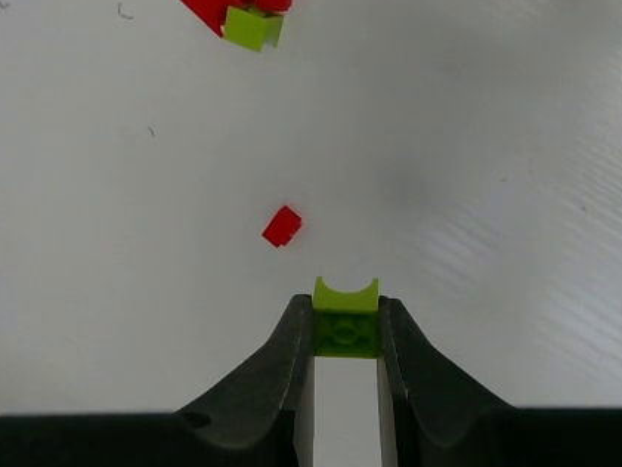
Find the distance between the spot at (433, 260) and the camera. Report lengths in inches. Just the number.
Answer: 9.5
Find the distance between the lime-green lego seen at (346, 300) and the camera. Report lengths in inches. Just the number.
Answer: 5.4
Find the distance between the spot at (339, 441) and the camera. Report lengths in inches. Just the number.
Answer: 11.9
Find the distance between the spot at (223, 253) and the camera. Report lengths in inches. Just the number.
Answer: 11.1
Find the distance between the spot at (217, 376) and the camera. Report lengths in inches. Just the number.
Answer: 12.5
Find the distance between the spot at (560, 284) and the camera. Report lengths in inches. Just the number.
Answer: 8.8
